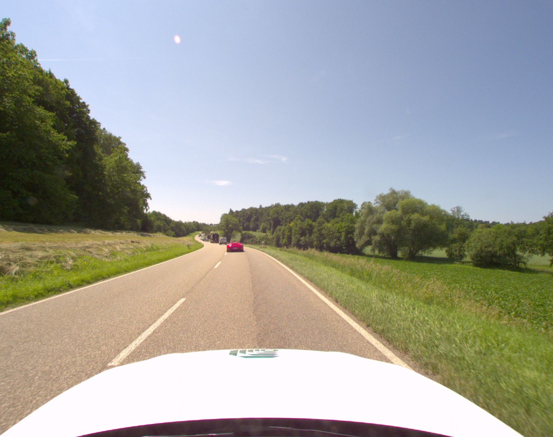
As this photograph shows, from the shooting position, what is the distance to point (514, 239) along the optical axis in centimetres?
7339

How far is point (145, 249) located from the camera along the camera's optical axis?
85.5ft

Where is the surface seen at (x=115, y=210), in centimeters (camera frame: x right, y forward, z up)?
(-2615, 4623, 119)

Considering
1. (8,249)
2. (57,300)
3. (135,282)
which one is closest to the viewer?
(57,300)

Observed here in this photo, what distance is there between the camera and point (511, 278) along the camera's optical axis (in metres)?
56.3

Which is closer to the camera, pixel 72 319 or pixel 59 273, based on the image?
pixel 72 319

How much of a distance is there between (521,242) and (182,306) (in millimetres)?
88355

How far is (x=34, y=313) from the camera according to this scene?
580 cm

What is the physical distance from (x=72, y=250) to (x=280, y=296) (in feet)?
44.8

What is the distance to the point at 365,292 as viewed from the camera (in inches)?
298

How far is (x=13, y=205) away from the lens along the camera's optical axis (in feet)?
75.6

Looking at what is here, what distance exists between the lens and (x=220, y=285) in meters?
9.44

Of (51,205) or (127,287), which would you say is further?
(51,205)

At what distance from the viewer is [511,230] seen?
75562mm

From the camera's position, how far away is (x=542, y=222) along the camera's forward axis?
229 ft

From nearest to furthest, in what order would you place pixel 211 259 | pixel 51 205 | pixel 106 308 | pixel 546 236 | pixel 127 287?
pixel 106 308 → pixel 127 287 → pixel 211 259 → pixel 51 205 → pixel 546 236

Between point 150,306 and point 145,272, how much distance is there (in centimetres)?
772

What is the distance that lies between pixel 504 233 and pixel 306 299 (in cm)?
8778

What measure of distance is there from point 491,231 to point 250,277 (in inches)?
3574

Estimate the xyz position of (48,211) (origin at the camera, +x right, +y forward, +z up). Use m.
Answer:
(-23.99, 29.45, 0.75)

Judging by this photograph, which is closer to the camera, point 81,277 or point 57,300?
point 57,300

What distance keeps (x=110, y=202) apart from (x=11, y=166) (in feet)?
68.5

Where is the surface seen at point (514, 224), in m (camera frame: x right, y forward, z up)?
(55.15, 76.71, -1.58)
